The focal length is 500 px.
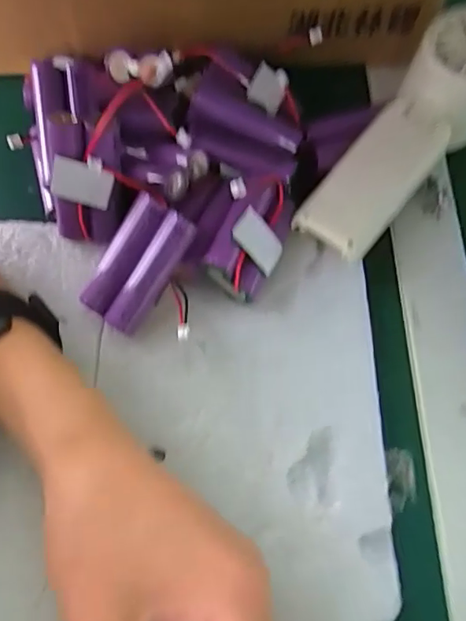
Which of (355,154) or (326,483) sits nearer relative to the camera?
(326,483)

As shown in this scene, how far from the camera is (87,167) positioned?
0.259 meters

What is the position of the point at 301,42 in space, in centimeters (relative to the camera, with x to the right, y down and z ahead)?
(4.1, -16.8, 34.6)

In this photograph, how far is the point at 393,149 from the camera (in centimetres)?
31.3

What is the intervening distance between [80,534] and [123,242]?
0.154 m

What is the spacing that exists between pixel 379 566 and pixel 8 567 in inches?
6.79

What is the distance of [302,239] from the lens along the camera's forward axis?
0.300m

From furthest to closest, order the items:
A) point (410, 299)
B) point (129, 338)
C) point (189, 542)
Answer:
1. point (410, 299)
2. point (129, 338)
3. point (189, 542)

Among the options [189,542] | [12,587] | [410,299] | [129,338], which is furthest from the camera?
[410,299]

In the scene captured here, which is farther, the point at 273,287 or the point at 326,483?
the point at 273,287

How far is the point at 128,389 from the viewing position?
0.257m

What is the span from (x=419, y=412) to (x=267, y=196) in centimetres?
14.4

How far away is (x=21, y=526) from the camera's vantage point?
0.730 ft

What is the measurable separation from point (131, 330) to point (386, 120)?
196 mm

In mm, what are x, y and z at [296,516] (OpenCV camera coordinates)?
(30, 98, 233)

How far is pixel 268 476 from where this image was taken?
0.240m

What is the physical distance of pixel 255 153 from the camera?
0.303 meters

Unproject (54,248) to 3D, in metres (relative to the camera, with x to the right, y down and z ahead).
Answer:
(-0.105, -0.035, 0.290)

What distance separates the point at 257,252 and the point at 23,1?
0.211 m

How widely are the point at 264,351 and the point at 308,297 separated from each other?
4.3 cm

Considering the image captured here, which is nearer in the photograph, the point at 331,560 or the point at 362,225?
the point at 331,560

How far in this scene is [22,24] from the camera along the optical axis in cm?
33.0

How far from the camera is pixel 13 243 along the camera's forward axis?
29.0 centimetres
